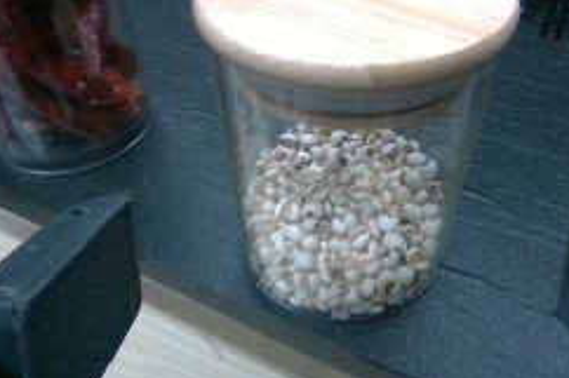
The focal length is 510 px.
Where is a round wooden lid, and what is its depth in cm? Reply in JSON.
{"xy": [360, 10], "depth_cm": 10.7}
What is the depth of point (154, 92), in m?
0.228
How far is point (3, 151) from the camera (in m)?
0.190
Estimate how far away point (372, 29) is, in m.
0.101
